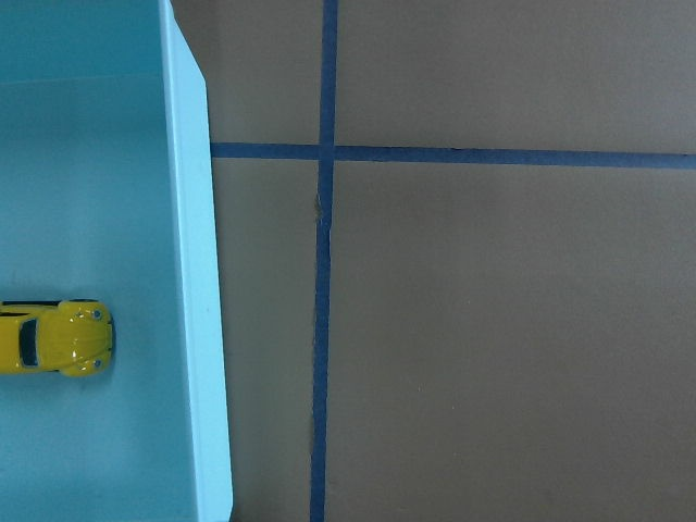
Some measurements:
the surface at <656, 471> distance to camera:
35.5cm.
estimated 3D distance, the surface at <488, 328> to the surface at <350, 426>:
11.8cm.
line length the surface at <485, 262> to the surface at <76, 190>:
28.4cm.
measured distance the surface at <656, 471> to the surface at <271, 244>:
31.6cm.
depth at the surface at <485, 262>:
35.0cm.
